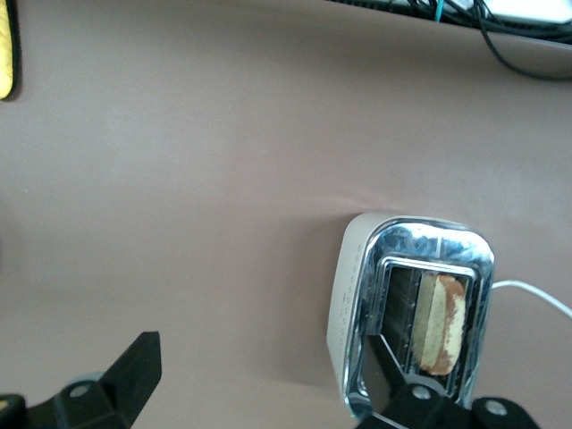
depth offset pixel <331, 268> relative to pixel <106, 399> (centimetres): 46.5
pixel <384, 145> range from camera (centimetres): 56.2
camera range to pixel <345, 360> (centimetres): 40.6
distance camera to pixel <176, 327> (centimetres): 57.2
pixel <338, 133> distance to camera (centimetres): 56.1
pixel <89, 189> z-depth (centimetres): 56.1
